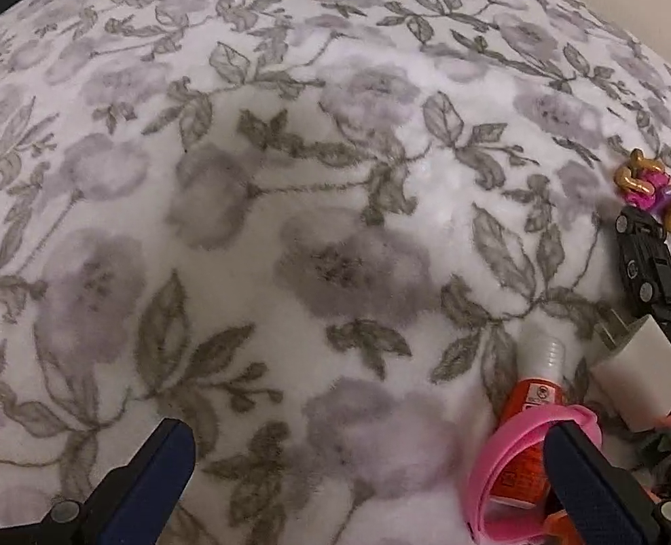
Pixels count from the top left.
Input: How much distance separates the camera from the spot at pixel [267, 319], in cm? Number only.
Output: 17.8
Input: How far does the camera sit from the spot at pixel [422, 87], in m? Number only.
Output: 0.250
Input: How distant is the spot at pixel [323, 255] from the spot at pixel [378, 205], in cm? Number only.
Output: 4.0
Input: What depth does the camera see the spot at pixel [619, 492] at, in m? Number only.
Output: 0.065
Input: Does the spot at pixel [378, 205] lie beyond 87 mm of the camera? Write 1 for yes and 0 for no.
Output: 1
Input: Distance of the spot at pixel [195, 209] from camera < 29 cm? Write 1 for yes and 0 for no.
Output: 1
